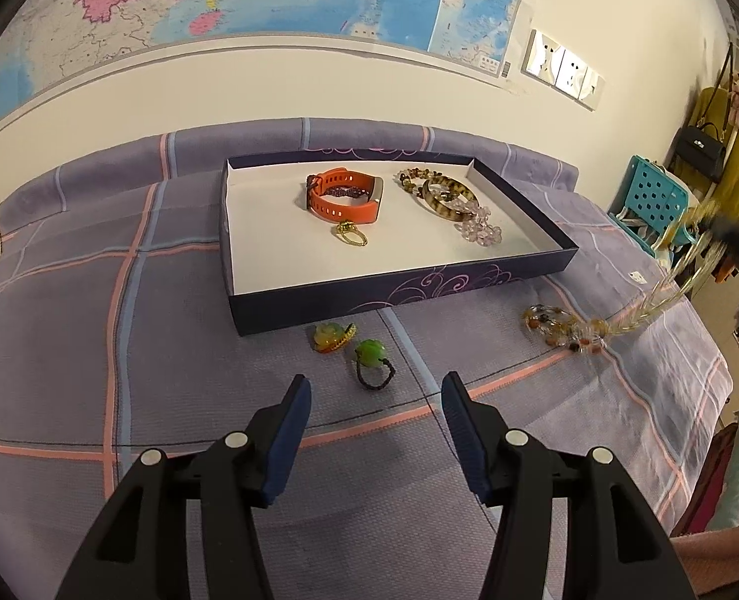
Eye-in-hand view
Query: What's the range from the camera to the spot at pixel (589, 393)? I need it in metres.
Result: Its depth is about 0.17 metres.
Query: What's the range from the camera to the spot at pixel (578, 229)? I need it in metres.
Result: Around 0.34 metres.
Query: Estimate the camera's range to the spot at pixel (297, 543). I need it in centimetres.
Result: Depth: 9 centimetres.
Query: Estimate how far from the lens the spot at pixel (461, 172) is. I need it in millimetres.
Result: The spot at pixel (461, 172) sits about 355 millimetres away.
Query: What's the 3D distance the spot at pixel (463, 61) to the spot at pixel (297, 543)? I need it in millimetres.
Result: Roughly 516 millimetres in a straight line.
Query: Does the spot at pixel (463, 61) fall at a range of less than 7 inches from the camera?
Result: no
